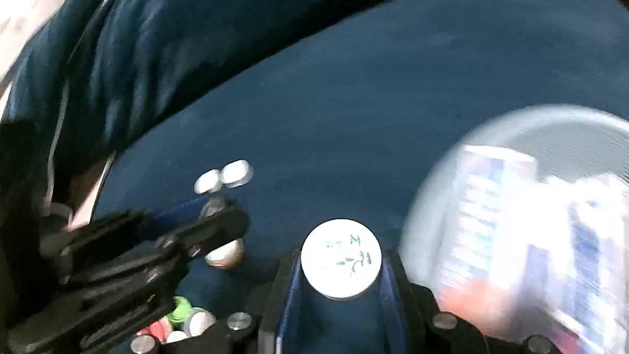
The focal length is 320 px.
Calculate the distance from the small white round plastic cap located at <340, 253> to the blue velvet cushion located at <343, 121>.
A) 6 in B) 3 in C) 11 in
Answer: C
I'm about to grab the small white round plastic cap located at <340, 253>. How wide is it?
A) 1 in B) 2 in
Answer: A
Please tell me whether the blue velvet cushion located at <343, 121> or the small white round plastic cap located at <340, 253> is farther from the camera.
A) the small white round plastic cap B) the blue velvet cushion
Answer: B
